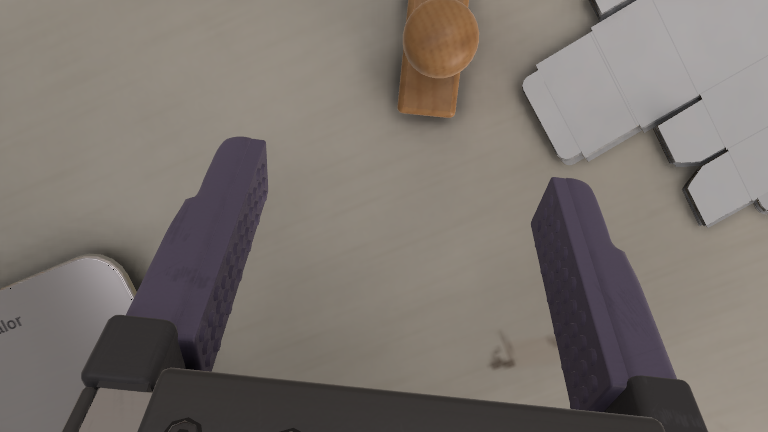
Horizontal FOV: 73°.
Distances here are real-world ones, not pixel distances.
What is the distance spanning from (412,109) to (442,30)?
0.222 feet

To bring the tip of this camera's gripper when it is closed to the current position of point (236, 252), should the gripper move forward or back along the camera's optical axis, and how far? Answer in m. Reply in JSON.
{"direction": "back", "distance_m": 0.027}

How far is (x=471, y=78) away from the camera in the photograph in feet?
0.906

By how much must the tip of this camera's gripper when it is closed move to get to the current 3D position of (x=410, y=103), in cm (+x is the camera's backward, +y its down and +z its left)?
(-13.3, -4.9, -0.8)

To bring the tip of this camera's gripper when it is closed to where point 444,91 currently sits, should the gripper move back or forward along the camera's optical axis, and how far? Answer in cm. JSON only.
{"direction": "forward", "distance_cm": 13.1}

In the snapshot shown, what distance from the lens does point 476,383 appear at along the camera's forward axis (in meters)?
0.308

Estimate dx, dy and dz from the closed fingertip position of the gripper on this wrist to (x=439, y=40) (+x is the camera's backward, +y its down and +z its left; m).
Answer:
(-0.070, -0.060, -0.016)

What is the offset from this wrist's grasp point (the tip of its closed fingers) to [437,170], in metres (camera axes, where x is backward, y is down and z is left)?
(-0.155, -0.017, -0.024)

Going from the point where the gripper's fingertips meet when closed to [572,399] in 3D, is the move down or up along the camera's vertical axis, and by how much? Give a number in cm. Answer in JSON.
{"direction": "down", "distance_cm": 4.3}

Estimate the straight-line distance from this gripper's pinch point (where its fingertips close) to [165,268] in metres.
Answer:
0.061

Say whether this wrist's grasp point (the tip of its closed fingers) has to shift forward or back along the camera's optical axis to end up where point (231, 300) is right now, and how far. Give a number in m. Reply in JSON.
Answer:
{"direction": "back", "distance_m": 0.024}

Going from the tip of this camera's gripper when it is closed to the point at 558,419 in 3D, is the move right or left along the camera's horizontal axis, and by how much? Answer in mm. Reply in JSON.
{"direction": "right", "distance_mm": 18}

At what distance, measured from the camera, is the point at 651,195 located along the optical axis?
28.5 cm

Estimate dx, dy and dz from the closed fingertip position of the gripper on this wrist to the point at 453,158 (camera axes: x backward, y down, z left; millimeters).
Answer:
(-154, -23, -33)

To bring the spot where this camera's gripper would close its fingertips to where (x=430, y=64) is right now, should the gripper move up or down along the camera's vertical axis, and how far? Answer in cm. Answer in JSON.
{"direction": "up", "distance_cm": 5.2}

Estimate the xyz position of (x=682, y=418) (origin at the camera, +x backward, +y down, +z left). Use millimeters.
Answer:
(-81, 32, -47)

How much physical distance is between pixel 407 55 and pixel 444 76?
18 millimetres

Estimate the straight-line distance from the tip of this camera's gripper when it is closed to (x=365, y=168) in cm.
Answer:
15.8

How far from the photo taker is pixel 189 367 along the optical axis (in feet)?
0.293

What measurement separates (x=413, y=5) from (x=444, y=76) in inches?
2.41
